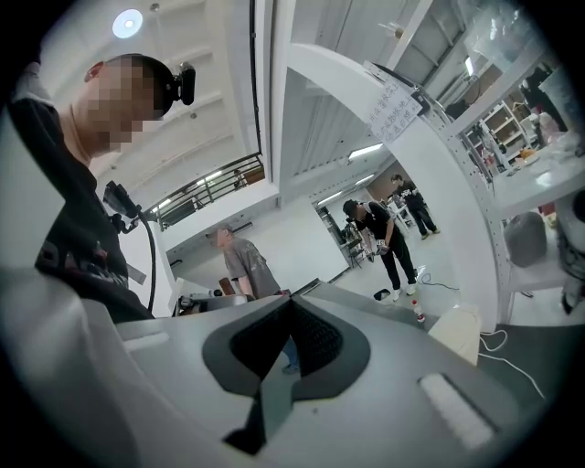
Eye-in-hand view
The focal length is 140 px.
What's the camera's distance to the point at (324, 288) in m? The photo places the point at (324, 288) at a depth of 3.05 m.
Which is closest to the camera between the point at (360, 129) and the point at (191, 246)? Looking at the point at (360, 129) and the point at (191, 246), what sits nearer the lens is the point at (360, 129).
Compute the depth of the point at (188, 249) in camera coordinates. (Unit: m) The distance between the lens and the point at (188, 249) is 3.40 m.
What's the z-distance of the point at (181, 127) from the camera in m? The estimated depth of the point at (181, 127) from the camera is 2.79 m.
What's the length of the vector from the point at (324, 288) to the point at (188, 249) in m? The straight-line distance between the point at (324, 288) and the point at (188, 249) is 3.84 m.
Which one's nearer, the point at (420, 276) or the point at (277, 174)? Checking the point at (420, 276) against the point at (277, 174), the one with less depth is the point at (420, 276).
